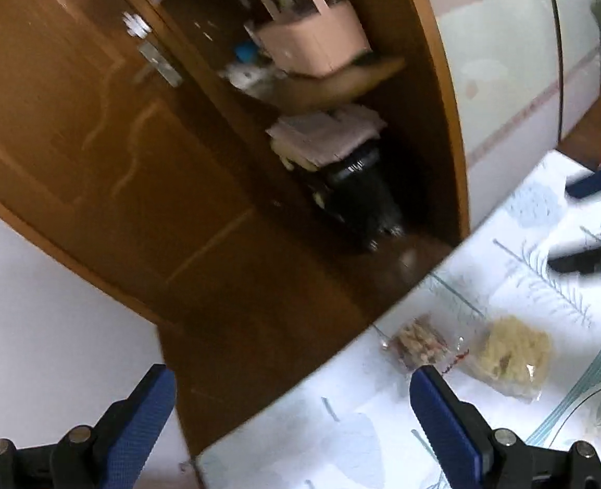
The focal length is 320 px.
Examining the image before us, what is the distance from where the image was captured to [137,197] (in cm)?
108.2

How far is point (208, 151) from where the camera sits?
1126 millimetres

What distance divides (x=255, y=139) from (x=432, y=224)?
28.48 inches

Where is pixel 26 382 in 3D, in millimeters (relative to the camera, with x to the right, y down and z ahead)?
(-729, 339, 555)

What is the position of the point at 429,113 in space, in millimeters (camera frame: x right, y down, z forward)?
(319, -330, 704)

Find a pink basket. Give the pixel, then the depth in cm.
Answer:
(317, 39), 60.2 cm

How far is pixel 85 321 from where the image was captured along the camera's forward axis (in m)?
0.96

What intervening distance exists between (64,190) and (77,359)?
59.6 cm

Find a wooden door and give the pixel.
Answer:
[47, 101]

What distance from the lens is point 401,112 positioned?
0.80 m

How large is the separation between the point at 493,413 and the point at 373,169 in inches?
33.17

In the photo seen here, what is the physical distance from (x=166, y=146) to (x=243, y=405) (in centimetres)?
97.1

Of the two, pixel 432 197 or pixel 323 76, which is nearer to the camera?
pixel 323 76

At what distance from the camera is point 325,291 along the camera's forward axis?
3.926ft

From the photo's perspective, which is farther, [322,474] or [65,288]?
[65,288]

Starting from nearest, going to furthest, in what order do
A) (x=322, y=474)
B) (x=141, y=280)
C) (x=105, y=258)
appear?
(x=322, y=474), (x=105, y=258), (x=141, y=280)

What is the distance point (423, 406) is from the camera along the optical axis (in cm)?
9.2

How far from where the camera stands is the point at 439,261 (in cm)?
107.2

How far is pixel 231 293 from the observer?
1.40 meters
